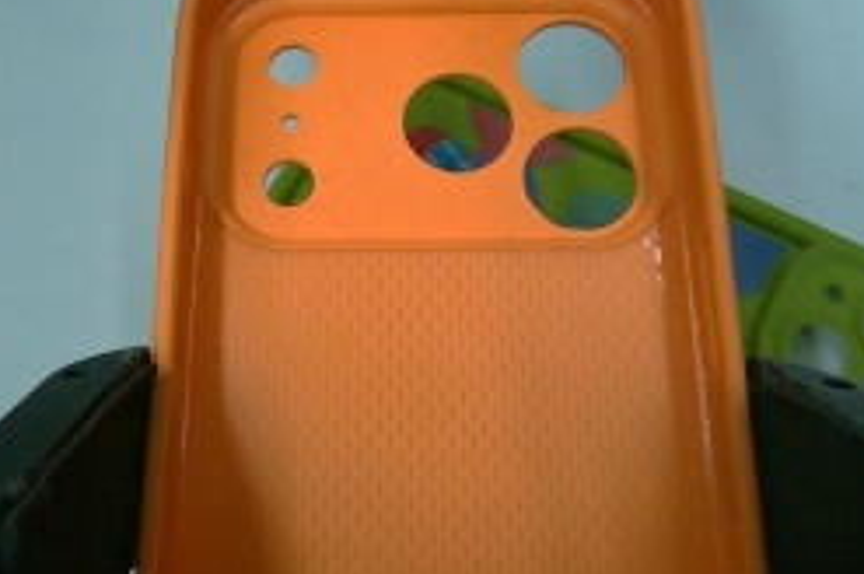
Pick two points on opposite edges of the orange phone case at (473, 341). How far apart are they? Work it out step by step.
Actual size ≈ 6.6 cm
Edge pixels: (156, 344), (737, 340)
Apparent size = √((737 - 156)² + (344 - 340)²) = 581 px
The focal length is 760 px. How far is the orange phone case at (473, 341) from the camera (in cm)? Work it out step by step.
Distance from the camera = focal length · actual size / apparent size = 760 · 6.6 / 581 = 8.6 cm
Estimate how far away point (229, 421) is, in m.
0.090
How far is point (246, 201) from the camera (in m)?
0.098
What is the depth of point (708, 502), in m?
0.086
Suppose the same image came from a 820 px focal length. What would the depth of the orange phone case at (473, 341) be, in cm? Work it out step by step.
Distance from the camera = focal length · actual size / apparent size = 820 · 6.6 / 581 = 9.3 cm
